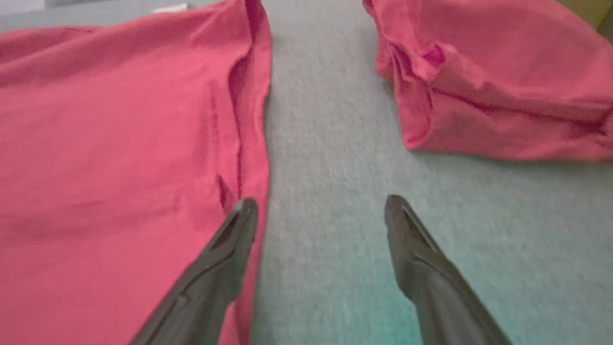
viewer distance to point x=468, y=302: 6.5 cm
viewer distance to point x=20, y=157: 15.9 cm
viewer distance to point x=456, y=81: 13.0 cm
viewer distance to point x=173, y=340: 6.0 cm
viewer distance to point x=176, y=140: 16.2 cm
